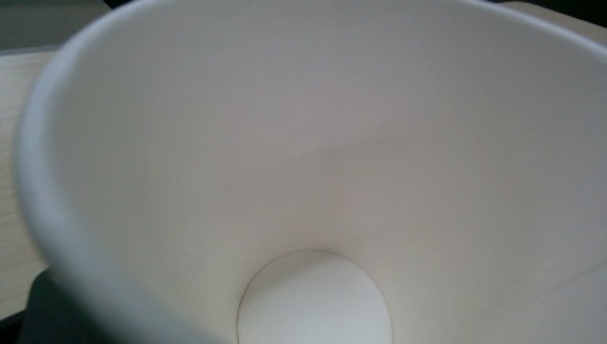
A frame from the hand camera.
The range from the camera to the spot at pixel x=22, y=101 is 21.1 cm.
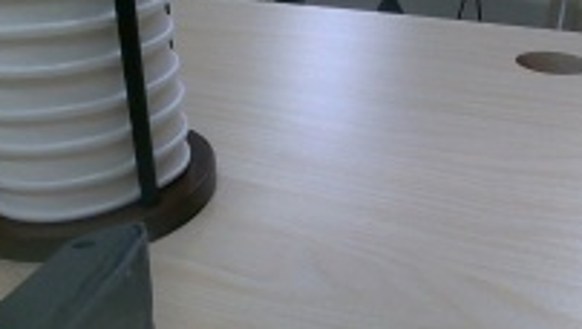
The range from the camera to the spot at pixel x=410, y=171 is 28.1 cm.
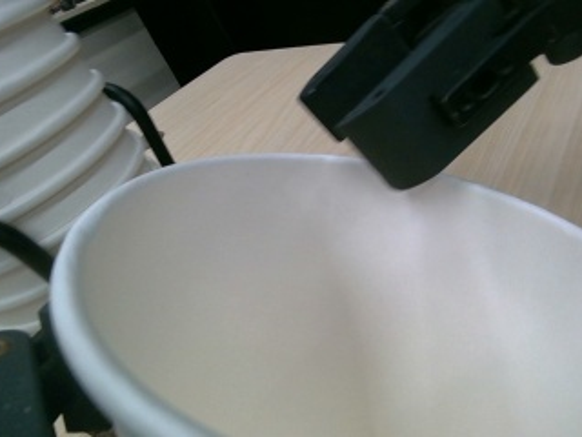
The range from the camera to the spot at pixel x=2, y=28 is 10.5 cm.
